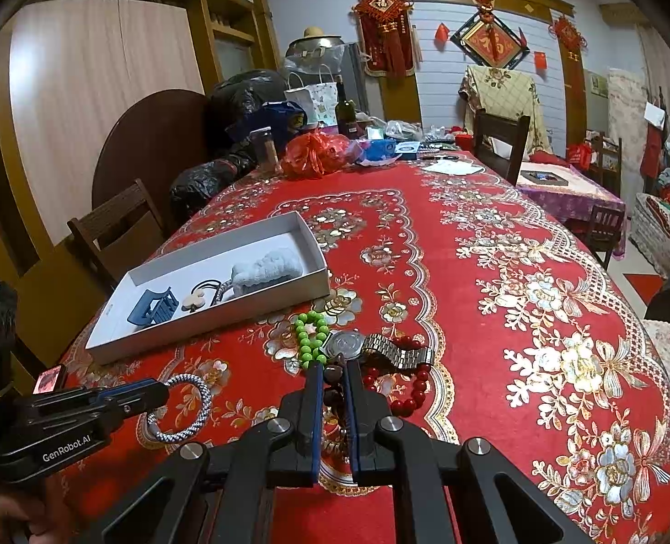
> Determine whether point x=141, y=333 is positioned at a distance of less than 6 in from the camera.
no
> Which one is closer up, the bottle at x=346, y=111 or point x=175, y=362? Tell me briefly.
Point x=175, y=362, by the look of it.
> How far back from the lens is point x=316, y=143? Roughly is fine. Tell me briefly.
The depth is 31 in.
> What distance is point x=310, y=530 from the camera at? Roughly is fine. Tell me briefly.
5 in from the camera.
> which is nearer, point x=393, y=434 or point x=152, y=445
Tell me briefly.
Point x=393, y=434, I think.
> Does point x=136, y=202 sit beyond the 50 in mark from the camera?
no
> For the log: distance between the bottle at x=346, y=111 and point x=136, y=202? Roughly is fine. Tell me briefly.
35 in or so.
